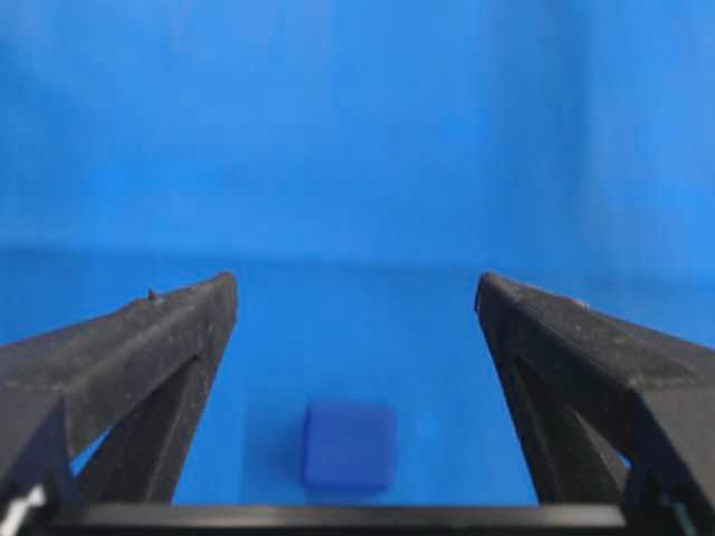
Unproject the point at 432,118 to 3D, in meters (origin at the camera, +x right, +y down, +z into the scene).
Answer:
(0.051, -0.084, 0.412)

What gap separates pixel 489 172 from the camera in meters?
0.401

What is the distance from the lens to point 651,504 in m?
0.085

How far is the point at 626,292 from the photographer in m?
0.379

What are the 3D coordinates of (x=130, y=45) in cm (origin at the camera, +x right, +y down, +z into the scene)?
(-12.7, -12.9, 42.0)

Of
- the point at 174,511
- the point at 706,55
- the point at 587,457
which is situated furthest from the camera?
the point at 706,55

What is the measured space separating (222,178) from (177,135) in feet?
0.123

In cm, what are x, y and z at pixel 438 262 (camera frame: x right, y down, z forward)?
(5.0, 0.0, 38.1)

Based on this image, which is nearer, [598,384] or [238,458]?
[598,384]

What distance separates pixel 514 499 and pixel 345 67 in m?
0.256

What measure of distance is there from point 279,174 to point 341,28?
10.6cm

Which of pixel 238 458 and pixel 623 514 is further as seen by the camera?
pixel 238 458

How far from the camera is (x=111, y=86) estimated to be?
40.9 cm

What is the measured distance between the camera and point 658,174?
1.327 feet

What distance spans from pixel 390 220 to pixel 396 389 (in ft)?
0.304

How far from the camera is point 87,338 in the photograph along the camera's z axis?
0.369ft

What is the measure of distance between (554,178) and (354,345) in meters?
0.151

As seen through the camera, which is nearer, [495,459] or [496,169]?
[495,459]

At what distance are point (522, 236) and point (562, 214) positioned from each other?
27mm

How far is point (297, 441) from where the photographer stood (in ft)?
1.124

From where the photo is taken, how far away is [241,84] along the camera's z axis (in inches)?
16.29

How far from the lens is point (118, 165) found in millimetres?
391

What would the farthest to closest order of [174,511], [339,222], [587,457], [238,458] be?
[339,222] > [238,458] > [587,457] > [174,511]
